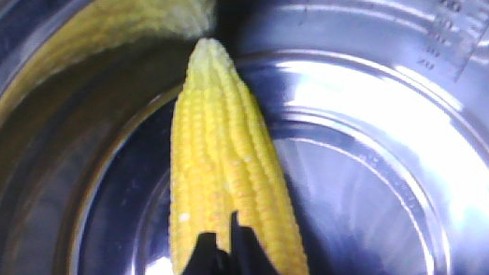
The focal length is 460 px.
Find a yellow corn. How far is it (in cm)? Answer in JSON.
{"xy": [226, 169], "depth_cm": 16.8}
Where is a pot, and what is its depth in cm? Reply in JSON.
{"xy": [372, 37], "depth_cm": 19.6}
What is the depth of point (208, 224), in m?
0.159
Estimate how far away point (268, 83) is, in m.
0.222
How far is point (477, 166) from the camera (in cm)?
18.9
